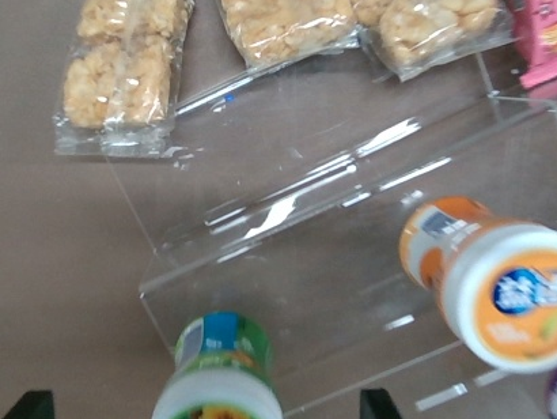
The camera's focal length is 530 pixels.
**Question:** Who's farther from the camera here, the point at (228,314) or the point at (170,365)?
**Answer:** point at (170,365)

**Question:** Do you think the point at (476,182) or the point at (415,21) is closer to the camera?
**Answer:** point at (415,21)

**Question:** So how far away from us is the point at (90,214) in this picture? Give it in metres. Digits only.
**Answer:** 0.350

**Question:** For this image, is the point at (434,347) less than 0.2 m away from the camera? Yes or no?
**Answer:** No.

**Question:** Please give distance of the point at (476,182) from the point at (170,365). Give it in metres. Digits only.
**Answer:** 0.248

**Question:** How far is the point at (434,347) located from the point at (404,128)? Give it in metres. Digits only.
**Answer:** 0.157

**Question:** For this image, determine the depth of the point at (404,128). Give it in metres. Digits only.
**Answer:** 0.349

